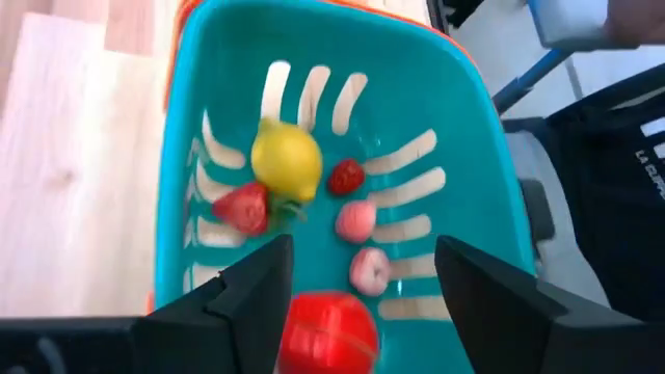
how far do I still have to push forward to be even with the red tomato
Approximately 3.9 centimetres.
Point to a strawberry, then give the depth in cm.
[244, 207], 19.9 centimetres
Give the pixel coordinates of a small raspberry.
[347, 177]
